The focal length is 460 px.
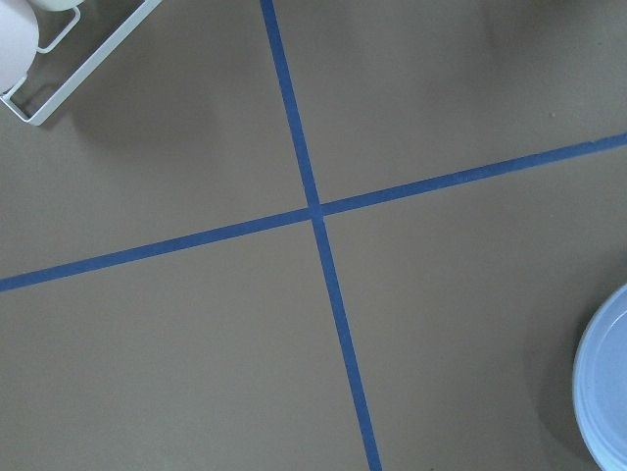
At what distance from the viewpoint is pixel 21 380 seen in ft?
1.236

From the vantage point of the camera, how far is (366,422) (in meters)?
0.377

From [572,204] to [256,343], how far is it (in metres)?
0.284

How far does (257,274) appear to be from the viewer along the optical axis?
375mm

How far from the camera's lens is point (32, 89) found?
0.371 meters

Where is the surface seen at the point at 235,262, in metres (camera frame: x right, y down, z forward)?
(-0.064, 0.020, 0.374)

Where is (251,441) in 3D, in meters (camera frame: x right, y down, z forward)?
(-0.052, 0.168, 0.377)

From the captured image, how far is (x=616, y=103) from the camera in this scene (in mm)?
371

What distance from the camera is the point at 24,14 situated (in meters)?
0.277

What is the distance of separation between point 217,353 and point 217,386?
0.027m

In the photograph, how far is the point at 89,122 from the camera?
372 mm

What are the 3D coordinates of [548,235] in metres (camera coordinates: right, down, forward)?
(0.192, -0.002, 0.374)

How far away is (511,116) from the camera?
372 mm

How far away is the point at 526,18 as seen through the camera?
370mm

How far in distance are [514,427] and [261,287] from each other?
0.240 meters

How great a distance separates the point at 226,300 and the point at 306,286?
0.218 feet

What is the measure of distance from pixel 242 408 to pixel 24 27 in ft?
1.019

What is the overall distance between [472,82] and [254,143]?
185 mm
